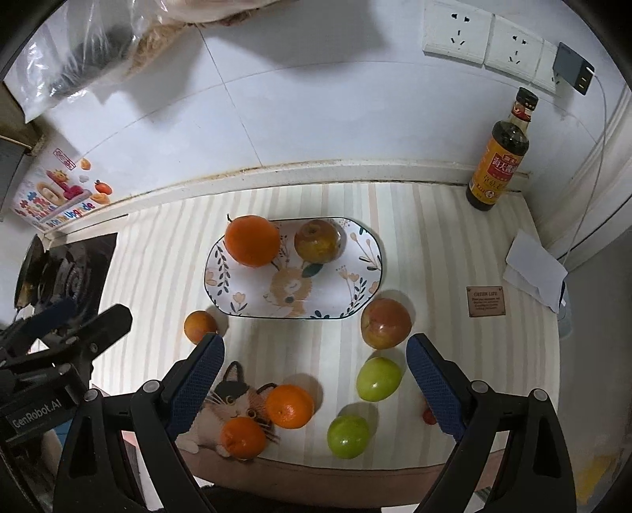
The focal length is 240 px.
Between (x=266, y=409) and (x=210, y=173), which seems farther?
(x=210, y=173)

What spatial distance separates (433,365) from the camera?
8.2cm

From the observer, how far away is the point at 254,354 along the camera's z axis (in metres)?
0.335

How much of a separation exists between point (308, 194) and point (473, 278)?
31.7 cm

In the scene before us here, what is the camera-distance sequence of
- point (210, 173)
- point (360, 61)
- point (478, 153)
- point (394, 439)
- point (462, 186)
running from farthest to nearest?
1. point (210, 173)
2. point (462, 186)
3. point (478, 153)
4. point (394, 439)
5. point (360, 61)

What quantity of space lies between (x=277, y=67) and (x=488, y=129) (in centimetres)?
32.7

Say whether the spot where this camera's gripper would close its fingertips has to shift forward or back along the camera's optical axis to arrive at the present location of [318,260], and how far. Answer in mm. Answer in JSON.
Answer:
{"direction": "forward", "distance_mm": 202}

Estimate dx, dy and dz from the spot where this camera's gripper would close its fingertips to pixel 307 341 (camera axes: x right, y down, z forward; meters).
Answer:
(-0.011, 0.066, 0.203)

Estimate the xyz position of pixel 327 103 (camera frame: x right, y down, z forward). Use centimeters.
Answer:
(1.8, -23.0, 28.4)

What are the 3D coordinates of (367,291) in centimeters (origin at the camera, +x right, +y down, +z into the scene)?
(7.1, 3.2, 32.2)

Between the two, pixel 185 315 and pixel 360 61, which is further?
pixel 185 315

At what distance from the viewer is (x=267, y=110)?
0.968 feet

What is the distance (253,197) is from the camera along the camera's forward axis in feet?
1.455

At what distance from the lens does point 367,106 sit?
0.282 metres

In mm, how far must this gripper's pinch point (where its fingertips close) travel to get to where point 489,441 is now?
101

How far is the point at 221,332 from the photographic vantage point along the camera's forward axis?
35.5 centimetres

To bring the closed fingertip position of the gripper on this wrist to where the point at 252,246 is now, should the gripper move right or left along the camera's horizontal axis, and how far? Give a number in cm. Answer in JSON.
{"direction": "left", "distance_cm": 8.5}

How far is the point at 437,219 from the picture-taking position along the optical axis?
1.212 feet

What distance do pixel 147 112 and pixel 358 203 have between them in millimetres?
396

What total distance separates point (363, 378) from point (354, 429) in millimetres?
66

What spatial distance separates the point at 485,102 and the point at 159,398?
444 mm

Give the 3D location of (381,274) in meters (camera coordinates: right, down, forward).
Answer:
(0.091, 0.009, 0.322)

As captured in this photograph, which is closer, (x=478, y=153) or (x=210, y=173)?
(x=478, y=153)

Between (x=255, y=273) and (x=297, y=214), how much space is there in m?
0.124

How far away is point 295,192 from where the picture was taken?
0.432 meters

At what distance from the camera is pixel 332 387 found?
0.303 m

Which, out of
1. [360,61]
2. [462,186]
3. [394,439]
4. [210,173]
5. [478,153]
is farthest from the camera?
[210,173]
